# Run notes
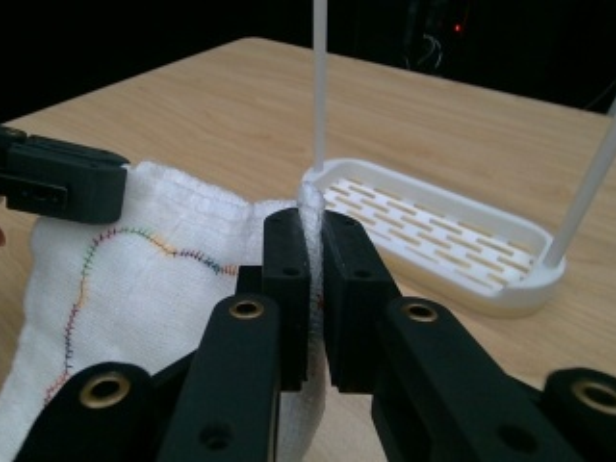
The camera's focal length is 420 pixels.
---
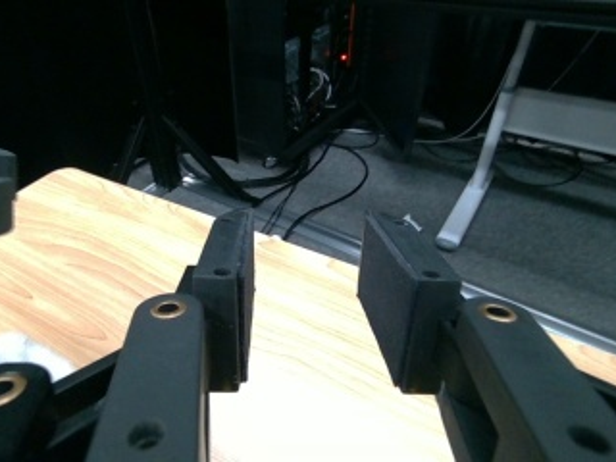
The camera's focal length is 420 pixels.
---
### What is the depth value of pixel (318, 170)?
169.9 centimeters

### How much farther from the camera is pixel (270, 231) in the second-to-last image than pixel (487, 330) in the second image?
3.0 centimeters

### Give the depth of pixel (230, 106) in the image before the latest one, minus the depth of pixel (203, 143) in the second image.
-111.2 centimeters

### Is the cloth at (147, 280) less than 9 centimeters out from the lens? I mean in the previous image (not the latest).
no

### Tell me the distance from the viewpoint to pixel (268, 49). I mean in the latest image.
134.7 centimeters

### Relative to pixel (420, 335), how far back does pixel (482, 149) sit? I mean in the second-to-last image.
31.9 centimeters

